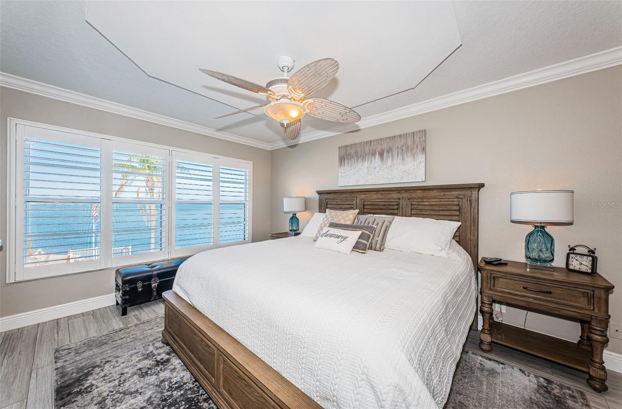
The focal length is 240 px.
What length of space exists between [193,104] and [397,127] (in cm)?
264

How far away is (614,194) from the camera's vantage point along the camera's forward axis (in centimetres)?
191

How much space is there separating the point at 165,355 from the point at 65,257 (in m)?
1.80

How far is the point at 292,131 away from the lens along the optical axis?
2.46 metres

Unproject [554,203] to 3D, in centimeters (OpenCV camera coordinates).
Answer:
(186, 0, 180)

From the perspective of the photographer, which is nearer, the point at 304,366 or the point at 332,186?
the point at 304,366

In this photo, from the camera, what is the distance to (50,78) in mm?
2379

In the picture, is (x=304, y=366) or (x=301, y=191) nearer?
(x=304, y=366)

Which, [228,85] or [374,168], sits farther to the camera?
[374,168]

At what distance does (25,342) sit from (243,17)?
339 cm

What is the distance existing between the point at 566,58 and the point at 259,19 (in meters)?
2.52

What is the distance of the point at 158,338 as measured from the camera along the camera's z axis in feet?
7.37

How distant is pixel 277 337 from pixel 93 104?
138 inches

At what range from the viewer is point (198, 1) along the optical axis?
144cm

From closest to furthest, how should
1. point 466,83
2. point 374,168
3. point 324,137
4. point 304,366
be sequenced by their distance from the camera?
point 304,366 < point 466,83 < point 374,168 < point 324,137

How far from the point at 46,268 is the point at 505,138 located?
16.5 ft

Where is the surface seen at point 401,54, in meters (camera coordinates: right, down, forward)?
(0.74, -1.23, 1.93)

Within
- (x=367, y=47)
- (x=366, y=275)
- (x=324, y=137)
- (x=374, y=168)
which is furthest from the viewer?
(x=324, y=137)

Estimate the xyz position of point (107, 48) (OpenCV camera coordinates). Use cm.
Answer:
(-165, -127, 192)

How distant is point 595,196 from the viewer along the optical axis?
6.49 ft

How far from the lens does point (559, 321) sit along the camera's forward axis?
7.02 feet

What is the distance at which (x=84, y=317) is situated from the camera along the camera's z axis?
2686mm

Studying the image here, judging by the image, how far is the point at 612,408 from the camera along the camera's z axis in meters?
1.50
